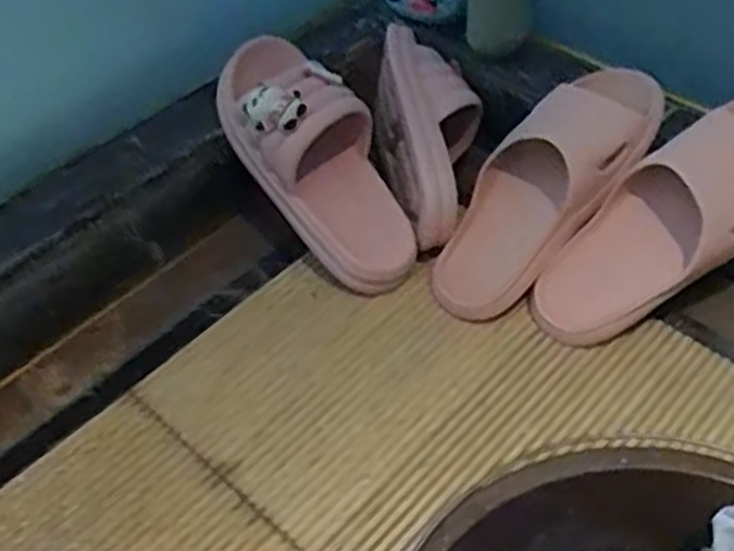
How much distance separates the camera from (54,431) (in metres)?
0.679

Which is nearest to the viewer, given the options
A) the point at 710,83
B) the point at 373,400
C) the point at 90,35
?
the point at 90,35

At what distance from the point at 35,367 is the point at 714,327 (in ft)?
1.840

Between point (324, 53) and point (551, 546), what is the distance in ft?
1.712

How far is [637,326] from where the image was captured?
69.3cm

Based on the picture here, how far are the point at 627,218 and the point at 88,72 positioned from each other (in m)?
0.439

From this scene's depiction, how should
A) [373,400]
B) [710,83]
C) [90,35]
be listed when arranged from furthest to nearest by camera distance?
[710,83]
[373,400]
[90,35]

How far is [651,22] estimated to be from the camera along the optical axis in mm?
758

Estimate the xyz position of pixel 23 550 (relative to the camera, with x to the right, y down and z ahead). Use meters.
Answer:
(-0.242, 0.193, 0.590)

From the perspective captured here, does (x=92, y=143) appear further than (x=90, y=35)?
Yes

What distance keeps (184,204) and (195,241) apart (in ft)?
0.119

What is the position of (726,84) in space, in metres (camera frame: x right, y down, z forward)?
(0.325, -0.173, 0.758)

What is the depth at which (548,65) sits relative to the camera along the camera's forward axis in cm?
79.8

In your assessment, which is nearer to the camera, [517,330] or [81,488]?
[81,488]

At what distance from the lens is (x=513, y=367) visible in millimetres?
684

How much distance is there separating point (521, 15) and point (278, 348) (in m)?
0.378

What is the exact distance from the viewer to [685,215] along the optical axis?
65.6cm

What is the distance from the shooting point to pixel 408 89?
0.771m

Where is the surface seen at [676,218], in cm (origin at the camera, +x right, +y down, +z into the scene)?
(24.4, -4.5, 66.1)

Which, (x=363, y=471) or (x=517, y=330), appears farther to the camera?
(x=517, y=330)

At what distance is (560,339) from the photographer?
0.693m

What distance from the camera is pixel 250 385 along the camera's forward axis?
67.7 centimetres

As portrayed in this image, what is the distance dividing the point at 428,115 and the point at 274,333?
0.232 meters
